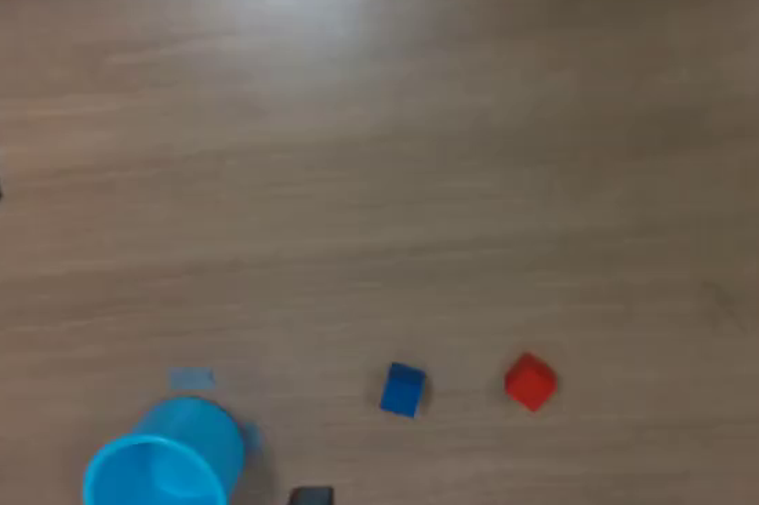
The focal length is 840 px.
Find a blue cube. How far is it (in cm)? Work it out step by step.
Position in the image: (405, 385)
Endpoints: (396, 413), (410, 367)
Apparent size = sqrt((410 - 396)^2 + (413 - 367)^2) = 48 px
Real size: about 3.4 cm
Distance from the camera = focal length * real size / apparent size = 840 * 3.4 / 48 = 59.5 cm
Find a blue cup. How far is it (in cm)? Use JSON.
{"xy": [159, 484], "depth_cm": 64.2}
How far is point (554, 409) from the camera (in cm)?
60.2
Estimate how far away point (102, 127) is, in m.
0.58
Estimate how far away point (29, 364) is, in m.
0.64
